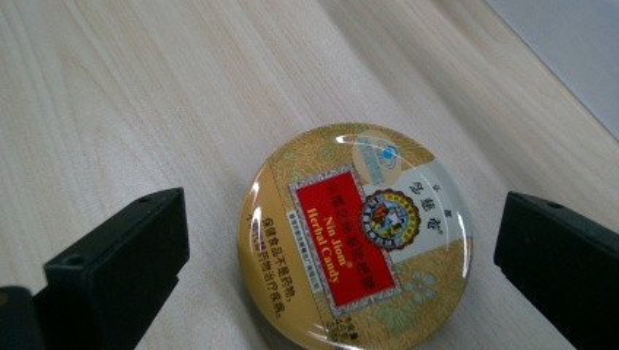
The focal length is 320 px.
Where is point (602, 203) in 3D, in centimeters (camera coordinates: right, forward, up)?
(10.9, 11.7, -1.1)

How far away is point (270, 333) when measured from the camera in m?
0.109

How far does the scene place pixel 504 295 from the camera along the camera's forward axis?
11.0 centimetres

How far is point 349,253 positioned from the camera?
0.306 ft

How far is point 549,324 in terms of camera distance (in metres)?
0.108

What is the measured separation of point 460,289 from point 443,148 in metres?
0.056

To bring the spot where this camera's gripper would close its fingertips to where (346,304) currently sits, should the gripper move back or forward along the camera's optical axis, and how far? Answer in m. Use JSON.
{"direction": "back", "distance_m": 0.022}

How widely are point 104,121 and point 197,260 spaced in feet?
0.232

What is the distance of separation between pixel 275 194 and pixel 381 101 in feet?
0.205

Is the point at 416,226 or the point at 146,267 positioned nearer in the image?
the point at 146,267

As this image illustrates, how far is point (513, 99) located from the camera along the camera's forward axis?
128 mm

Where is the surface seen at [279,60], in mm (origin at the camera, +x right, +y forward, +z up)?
(-13, 136, 49)

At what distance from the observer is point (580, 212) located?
11.7 cm

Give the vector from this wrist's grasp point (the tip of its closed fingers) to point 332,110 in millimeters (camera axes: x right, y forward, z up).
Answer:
(1, 17, 33)

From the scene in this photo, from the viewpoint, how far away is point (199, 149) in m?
0.126

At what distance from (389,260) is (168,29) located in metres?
0.133

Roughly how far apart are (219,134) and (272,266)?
6.1 centimetres

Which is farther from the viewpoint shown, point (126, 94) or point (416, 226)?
point (126, 94)

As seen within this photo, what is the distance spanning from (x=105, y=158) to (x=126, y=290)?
85 mm

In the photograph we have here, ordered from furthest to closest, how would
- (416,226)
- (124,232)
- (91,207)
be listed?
(91,207)
(416,226)
(124,232)

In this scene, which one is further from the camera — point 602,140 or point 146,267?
point 602,140

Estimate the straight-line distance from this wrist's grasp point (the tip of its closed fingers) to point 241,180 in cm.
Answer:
3.7

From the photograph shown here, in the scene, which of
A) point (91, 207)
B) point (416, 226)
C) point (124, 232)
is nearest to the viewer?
point (124, 232)

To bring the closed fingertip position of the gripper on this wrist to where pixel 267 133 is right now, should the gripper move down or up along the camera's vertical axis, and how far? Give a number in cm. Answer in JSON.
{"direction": "up", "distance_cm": 2.3}

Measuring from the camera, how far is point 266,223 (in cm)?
9.6

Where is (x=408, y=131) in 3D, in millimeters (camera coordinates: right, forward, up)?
(39, 126, 17)

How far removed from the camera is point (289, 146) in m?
0.102
